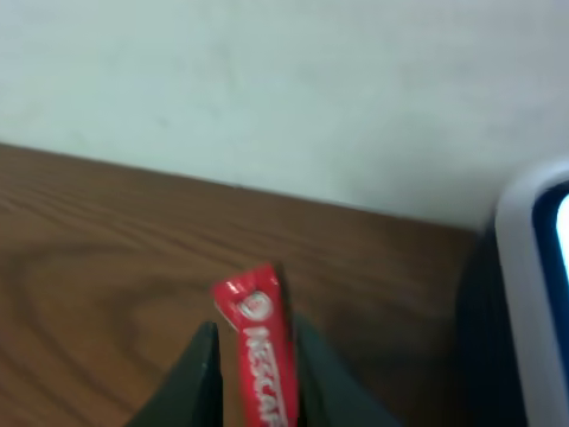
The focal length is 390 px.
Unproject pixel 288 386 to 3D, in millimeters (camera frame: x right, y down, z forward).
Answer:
(1, 73, 163)

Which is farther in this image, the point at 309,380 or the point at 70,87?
the point at 70,87

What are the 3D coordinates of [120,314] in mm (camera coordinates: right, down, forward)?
(-88, 54, 198)

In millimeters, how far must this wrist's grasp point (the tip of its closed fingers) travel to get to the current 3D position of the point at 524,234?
81

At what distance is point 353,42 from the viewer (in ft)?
0.509

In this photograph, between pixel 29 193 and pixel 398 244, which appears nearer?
pixel 398 244

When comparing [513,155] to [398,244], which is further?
[398,244]

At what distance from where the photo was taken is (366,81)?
16.5cm

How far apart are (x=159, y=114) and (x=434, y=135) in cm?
15.3

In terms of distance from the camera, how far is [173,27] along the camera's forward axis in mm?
180

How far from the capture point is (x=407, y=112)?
0.556ft

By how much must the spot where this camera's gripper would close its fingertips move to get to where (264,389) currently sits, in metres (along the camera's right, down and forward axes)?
(0.001, 0.039, 0.066)

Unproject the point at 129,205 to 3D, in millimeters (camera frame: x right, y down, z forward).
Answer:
(-106, -5, 254)

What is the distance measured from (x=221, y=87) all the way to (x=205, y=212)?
83mm

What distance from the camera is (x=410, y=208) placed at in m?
0.212

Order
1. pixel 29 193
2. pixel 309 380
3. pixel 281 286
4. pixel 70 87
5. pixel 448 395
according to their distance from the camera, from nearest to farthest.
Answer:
pixel 309 380
pixel 448 395
pixel 281 286
pixel 70 87
pixel 29 193

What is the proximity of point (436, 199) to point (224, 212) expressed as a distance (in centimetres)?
12.2

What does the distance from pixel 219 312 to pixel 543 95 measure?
0.165m

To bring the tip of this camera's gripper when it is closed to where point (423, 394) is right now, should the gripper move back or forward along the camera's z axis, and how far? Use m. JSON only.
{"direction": "forward", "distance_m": 0.072}

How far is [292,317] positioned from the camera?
190 mm

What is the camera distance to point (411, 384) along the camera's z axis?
169 millimetres

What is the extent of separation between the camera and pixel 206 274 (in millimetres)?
212

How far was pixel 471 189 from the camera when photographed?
189 mm

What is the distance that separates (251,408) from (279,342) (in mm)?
31

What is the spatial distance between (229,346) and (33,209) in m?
0.184

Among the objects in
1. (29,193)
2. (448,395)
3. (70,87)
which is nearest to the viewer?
(448,395)

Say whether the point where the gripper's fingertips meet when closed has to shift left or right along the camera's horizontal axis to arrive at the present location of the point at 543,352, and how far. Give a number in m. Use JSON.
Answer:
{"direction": "right", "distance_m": 0.071}
